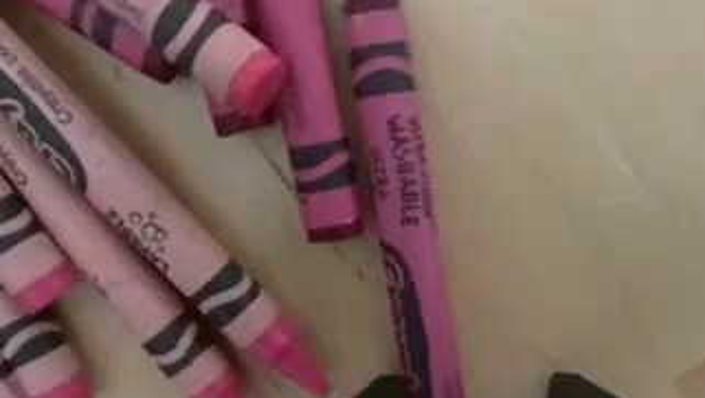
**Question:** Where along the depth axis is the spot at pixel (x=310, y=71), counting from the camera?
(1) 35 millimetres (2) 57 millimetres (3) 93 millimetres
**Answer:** 3

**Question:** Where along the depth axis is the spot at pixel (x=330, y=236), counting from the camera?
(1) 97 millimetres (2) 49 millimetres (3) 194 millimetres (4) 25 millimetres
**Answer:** 1

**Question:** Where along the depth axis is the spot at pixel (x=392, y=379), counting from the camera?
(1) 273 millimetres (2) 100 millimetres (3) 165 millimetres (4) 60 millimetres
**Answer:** 2

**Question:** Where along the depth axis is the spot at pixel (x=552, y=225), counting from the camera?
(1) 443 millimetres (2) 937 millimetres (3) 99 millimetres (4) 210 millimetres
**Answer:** 3

